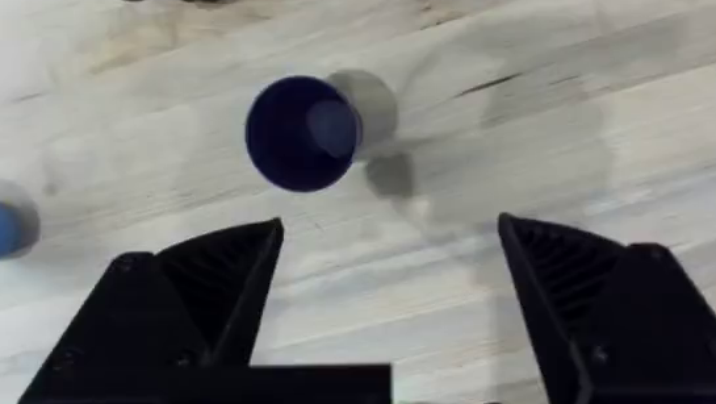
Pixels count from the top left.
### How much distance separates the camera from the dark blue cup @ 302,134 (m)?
Estimated at 0.414 metres.

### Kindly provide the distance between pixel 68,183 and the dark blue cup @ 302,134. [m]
It comes to 0.227 metres.

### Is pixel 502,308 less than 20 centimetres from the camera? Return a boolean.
False

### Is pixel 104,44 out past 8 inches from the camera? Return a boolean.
True

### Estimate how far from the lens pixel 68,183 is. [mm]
Around 458 millimetres.

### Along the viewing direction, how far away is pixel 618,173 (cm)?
Roughly 38.7 centimetres.

